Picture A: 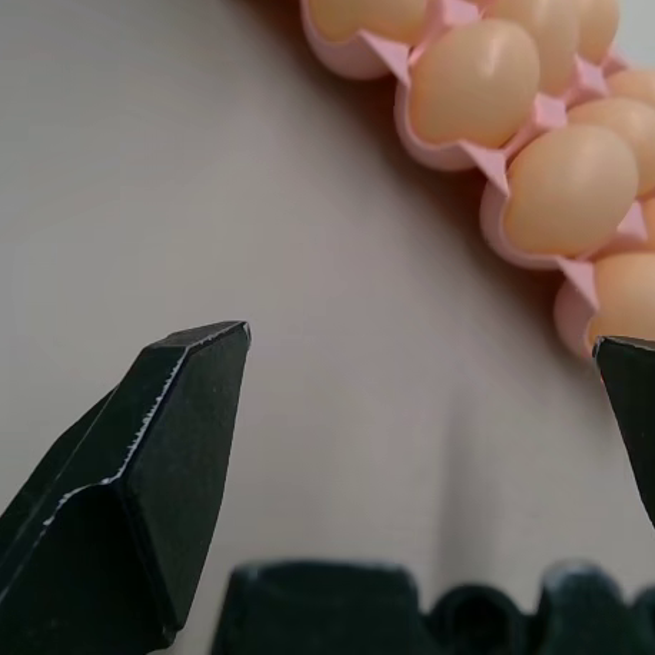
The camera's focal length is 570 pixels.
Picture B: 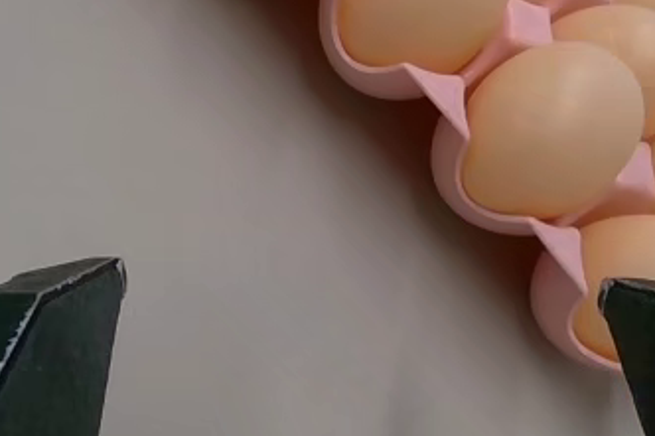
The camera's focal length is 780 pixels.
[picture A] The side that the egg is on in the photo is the right.
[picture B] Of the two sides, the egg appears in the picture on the right.
